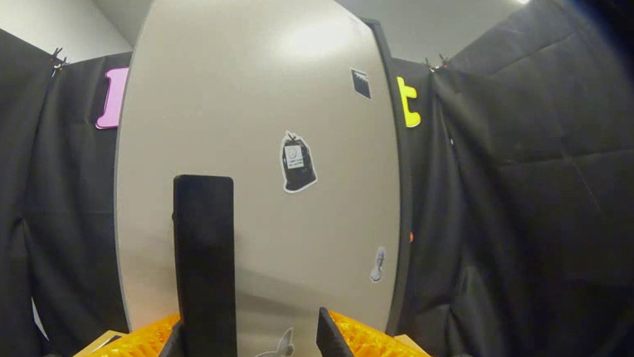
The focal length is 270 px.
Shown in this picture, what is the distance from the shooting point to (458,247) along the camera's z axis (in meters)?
0.98

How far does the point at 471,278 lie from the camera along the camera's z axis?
35.73 inches

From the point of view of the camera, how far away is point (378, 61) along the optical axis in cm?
39.8

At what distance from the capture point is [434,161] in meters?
1.07

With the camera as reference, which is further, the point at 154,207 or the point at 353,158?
the point at 353,158

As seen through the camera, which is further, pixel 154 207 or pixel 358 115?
pixel 358 115

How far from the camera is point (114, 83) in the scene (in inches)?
24.08

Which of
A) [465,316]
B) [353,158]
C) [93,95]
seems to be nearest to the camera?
[353,158]

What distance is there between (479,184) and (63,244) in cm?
144.3

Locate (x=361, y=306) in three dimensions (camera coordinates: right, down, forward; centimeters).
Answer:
(6.2, 17.2, 28.5)

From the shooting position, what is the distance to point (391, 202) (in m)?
0.36

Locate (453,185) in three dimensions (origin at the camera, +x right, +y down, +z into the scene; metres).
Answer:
(0.596, 0.019, 1.039)

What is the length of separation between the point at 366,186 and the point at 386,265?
132 millimetres

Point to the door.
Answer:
(256, 105)

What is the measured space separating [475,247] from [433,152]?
0.49 metres

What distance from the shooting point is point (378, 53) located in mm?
408

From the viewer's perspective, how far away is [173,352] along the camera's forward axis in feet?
0.27

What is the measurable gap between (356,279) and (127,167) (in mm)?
257
